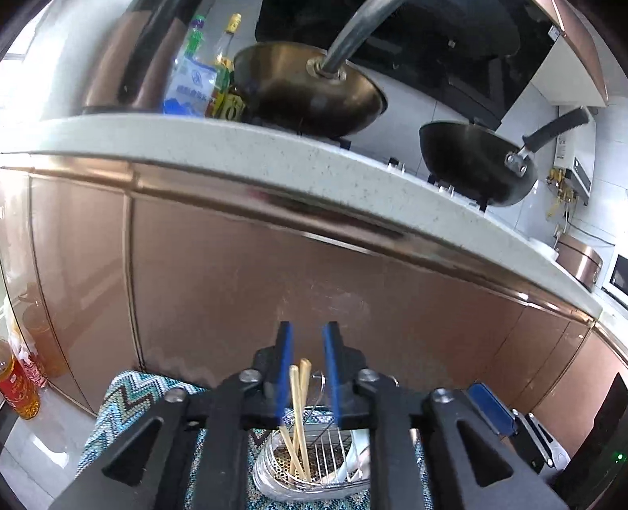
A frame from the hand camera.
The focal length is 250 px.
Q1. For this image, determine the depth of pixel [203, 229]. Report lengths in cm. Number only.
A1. 22.1

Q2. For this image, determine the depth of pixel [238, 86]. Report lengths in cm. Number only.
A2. 37.7

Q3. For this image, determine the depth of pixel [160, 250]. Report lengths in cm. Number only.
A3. 22.6

